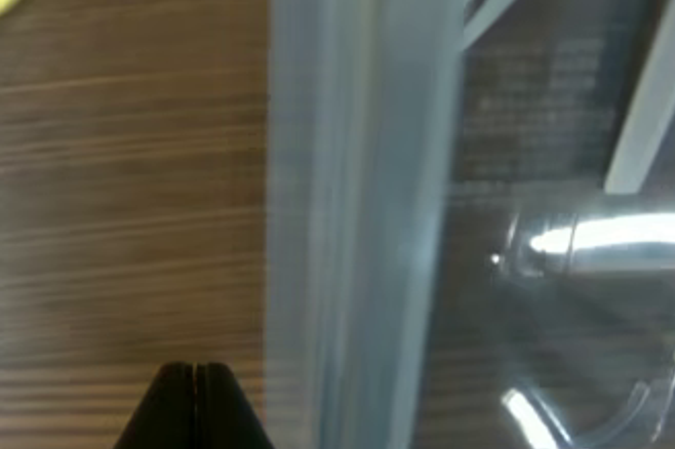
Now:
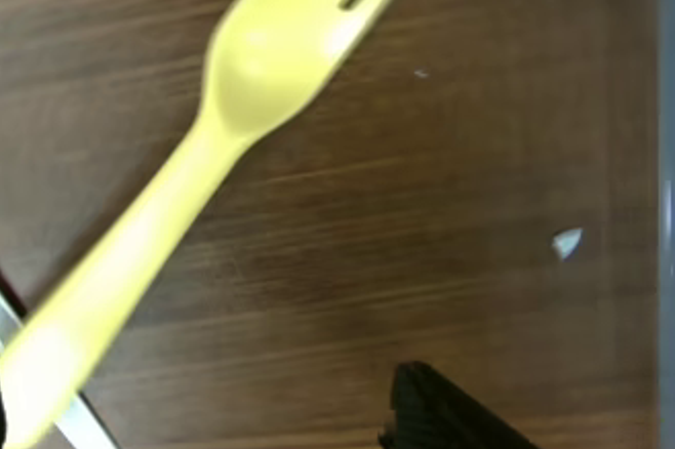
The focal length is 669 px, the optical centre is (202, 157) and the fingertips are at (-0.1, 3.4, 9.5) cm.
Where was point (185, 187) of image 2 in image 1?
out of view
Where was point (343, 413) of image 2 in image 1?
[69, 348]
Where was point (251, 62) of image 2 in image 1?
out of view
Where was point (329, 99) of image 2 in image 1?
[35, 7]
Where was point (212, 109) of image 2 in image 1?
out of view
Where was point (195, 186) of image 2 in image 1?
out of view
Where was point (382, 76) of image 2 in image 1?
out of view
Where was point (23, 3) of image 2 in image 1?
out of view
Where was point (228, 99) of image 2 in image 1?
out of view
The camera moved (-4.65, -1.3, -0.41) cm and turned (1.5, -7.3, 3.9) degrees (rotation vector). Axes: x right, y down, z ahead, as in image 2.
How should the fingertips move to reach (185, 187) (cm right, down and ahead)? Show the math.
Match in image 1: out of view, so can't triangulate
Depth by eye ≈ 14.6 cm
Right of the camera = (x - centre x) * depth / focal length = (185 - 202) * 14.6 / 669 = -0.4 cm
Down from the camera = (y - centre y) * depth / focal length = (187 - 157) * 14.6 / 669 = 0.7 cm
From the fingertips = (right, down, depth) - fingertips = (-0.4, 0.7, 14.6) - (-0.1, 3.4, 9.5) = (-0.3, -2.7, 5.1) cm
If I closed now, would that point be between the fingertips? no
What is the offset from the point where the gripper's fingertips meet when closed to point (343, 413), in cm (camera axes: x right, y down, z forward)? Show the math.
Match in image 1: (69, 348)
Lens distortion: small
With the camera's turn undone = (69, 348) rotated by (-1.5, 7.3, -3.9) degrees = (169, 370)
Disparity in x = 169 - 343 = -174 px
Pixels from centre = 169 - 202 = -33 px
Depth = (focal length * move right - pixels from centre * move ahead) / disparity = (669 * (-4.65) - (-33) * (-0.41)) / (-174) = (-3110.85 - 13.53) / (-174) = -3124.38 / (-174) = 18.0 cm
Right of the camera = (x - centre x) * depth / focal length = (343 - 202) * 18.0 / 669 = 3.8 cm
Down from the camera = (y - centre y) * depth / focal length = (413 - 157) * 18.0 / 669 = 6.9 cm
From the fingertips = (right, down, depth) - fingertips = (3.8, 6.9, 18.0) - (-0.1, 3.4, 9.5) = (3.9, 3.5, 8.5) cm
If I closed now, would that point be between the fingertips? no
